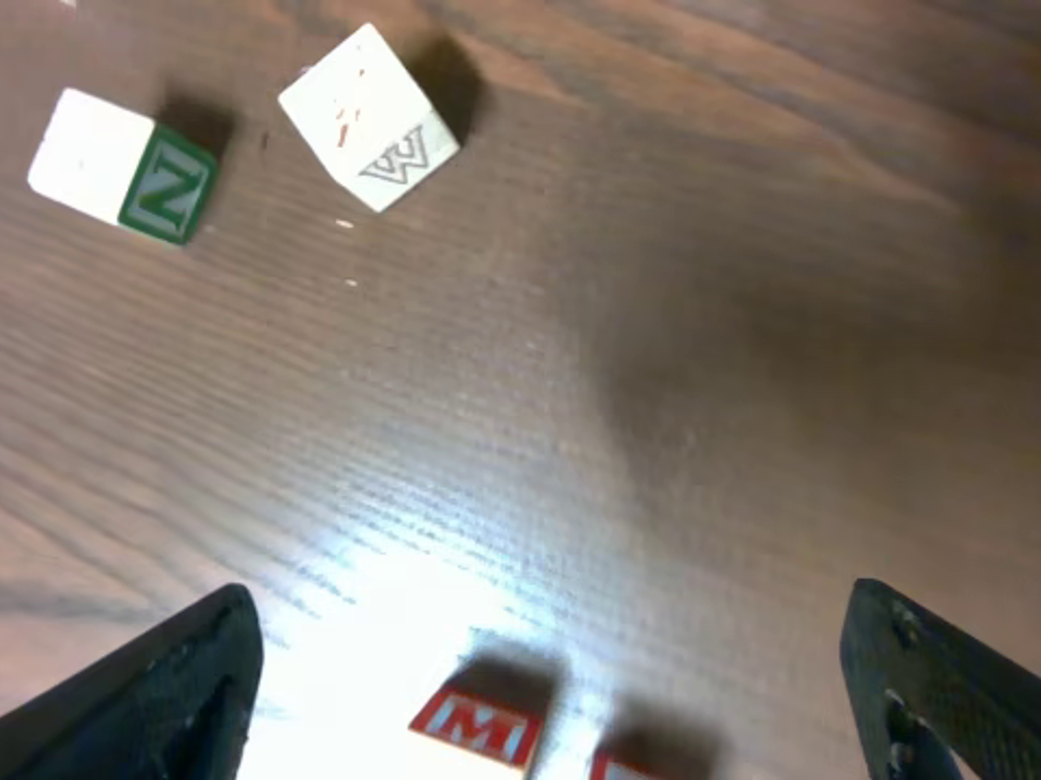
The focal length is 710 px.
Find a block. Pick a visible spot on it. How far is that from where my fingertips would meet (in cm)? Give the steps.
Where the fingertips would meet: pixel (536, 644), depth: about 9.5 cm
Block: pixel (367, 122), depth: about 17.6 cm
Forward = object depth - fingertip depth = 17.6 - 9.5 = 8.1 cm
Right of the fingertips: about -4.3 cm
Down from the fingertips: about -10.1 cm
Total distance = sqrt(forward^2 + right^2 + down^2) = sqrt(8.1^2 + (-4.3)^2 + (-10.1)^2) = 13.6 cm
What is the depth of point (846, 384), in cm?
18.2
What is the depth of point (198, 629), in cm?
8.0
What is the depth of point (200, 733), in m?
0.083
